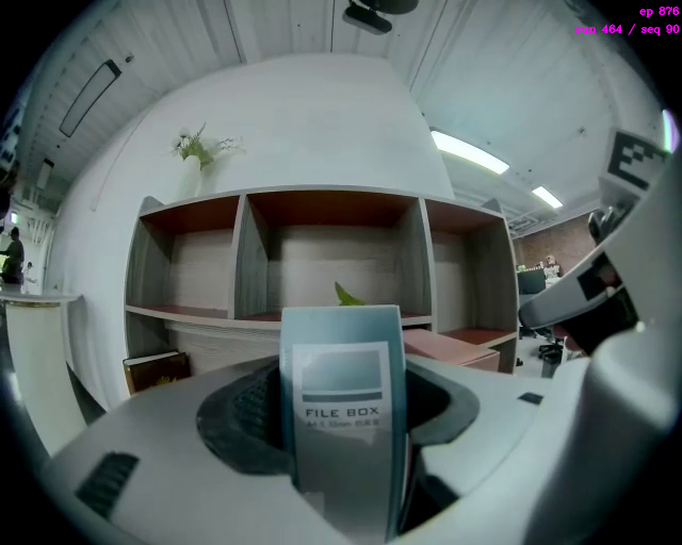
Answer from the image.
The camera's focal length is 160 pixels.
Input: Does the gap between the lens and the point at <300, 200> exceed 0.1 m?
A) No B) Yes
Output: B
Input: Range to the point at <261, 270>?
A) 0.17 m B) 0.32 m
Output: B
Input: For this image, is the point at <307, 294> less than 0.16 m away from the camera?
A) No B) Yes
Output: A
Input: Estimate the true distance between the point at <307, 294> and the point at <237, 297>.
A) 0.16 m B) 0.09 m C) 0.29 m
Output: A
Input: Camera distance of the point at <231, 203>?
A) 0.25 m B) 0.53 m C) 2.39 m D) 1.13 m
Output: A
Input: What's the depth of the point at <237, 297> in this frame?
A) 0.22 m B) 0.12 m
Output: A
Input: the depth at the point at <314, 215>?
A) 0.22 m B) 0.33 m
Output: B
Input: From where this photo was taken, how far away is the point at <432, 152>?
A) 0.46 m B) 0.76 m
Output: A
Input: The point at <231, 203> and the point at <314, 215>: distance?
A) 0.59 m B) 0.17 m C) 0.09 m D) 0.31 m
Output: B
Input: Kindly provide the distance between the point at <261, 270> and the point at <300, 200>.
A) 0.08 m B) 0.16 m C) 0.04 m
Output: B
